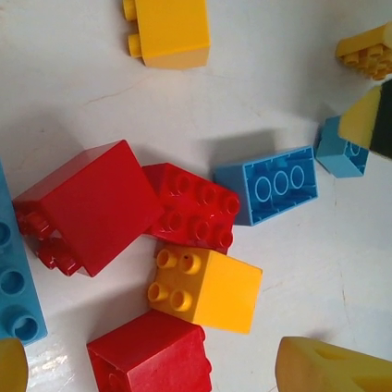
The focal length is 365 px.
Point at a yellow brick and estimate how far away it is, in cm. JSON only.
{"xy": [205, 290], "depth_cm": 15.2}
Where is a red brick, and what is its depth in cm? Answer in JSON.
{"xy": [149, 374], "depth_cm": 13.6}
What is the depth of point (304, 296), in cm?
25.3
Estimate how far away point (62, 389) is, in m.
0.150
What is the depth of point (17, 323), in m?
0.118
